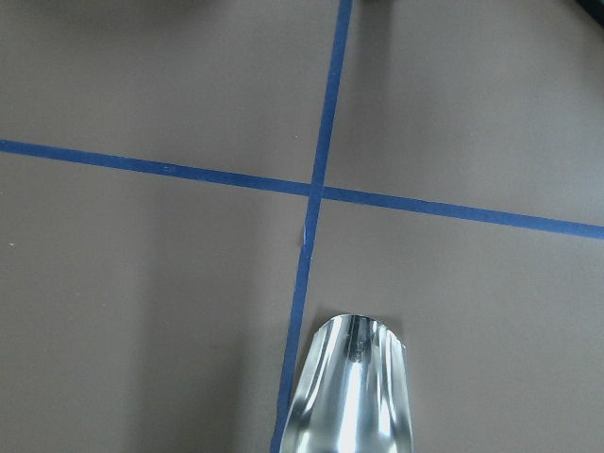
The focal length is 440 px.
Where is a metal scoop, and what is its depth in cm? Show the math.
Position in the image: (349, 408)
Edge pixels: (298, 383), (406, 383)
Apparent size = 406 − 298 = 108 px
Actual size ≈ 8.3 cm
Depth = focal length × actual size ÷ apparent size = 440 × 8.3 ÷ 108 = 33.8 cm
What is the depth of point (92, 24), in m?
0.349
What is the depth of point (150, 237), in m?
0.354
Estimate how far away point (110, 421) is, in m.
0.360
